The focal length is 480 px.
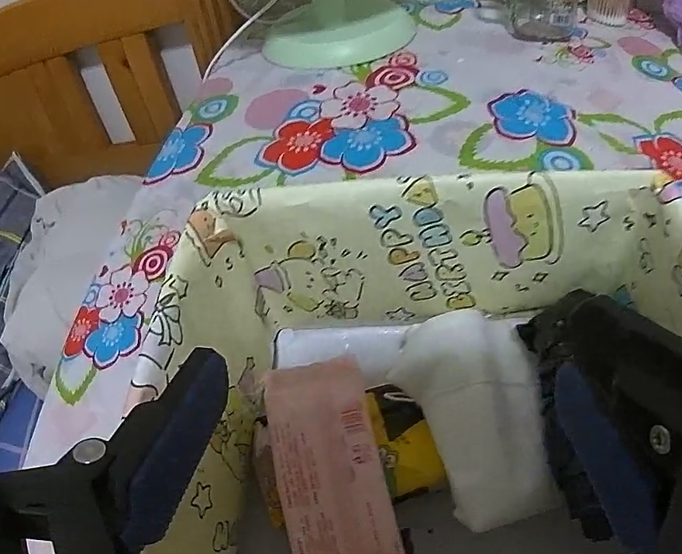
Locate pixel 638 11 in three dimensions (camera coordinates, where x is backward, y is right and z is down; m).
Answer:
(-0.479, 0.399, -0.354)

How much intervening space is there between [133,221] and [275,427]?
23.1 cm

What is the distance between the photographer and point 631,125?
32.6cm

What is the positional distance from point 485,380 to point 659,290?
0.257 ft

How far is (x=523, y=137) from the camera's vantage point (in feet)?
1.093

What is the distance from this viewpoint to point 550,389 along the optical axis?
162 mm

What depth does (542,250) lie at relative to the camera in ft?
0.610

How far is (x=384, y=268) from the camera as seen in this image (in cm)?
19.9

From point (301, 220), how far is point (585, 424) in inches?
5.13

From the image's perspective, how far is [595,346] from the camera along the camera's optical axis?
0.276ft

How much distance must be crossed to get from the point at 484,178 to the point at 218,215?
105mm

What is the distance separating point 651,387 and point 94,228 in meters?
0.510

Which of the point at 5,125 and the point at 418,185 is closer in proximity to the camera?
the point at 418,185

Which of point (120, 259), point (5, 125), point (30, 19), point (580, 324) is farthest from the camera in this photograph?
point (5, 125)

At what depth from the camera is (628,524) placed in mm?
62

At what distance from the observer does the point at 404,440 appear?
17.5 cm

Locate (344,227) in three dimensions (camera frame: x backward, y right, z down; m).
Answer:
(-0.185, 0.001, -0.019)

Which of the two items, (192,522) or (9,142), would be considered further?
(9,142)

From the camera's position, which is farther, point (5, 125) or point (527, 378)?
point (5, 125)

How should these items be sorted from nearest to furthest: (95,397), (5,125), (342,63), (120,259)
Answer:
1. (95,397)
2. (120,259)
3. (342,63)
4. (5,125)

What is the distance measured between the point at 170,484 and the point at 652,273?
0.594ft

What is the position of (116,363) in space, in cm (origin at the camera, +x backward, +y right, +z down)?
(-25.9, -13.4, 5.4)

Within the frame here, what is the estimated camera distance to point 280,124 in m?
0.389
